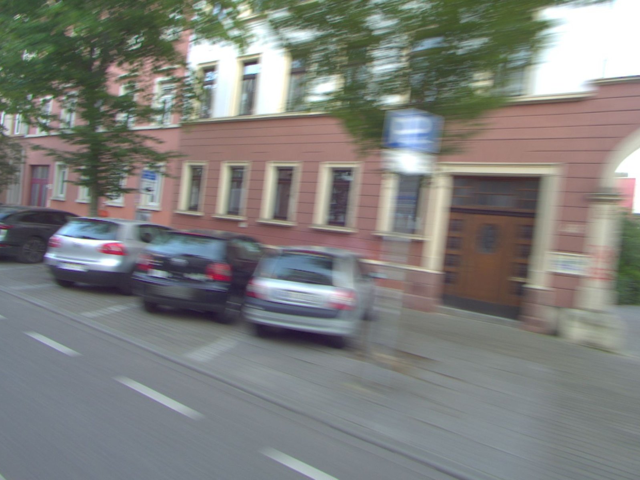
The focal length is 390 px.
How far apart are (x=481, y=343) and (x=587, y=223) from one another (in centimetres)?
360

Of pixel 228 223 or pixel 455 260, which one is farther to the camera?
pixel 228 223

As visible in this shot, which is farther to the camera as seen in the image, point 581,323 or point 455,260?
point 455,260

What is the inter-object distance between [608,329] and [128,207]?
17.5 metres

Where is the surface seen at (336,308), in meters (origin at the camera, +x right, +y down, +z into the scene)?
(0.23, 0.91, 5.43)

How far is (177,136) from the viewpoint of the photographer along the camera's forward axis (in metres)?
16.1

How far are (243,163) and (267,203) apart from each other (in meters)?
1.76

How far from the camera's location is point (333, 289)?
17.9ft

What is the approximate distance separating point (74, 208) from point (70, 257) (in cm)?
1452

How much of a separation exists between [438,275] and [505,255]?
1.69 meters

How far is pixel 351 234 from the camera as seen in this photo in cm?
1131

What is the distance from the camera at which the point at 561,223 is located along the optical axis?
843 cm

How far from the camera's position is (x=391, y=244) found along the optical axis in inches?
420

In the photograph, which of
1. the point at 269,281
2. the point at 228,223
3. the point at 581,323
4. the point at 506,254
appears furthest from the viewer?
the point at 228,223

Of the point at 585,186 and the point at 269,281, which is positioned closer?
the point at 269,281

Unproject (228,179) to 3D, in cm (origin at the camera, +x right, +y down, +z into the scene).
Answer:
(-330, -208, 1450)

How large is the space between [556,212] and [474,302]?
272 cm

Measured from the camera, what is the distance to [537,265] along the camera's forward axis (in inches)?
342

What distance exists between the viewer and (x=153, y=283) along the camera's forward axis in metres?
6.31

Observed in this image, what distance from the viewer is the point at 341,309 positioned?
5.39 m

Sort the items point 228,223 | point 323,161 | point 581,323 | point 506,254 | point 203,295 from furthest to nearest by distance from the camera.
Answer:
point 228,223
point 323,161
point 506,254
point 581,323
point 203,295

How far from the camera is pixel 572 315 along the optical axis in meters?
7.98

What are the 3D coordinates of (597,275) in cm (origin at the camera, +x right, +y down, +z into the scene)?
(584, 72, 800)
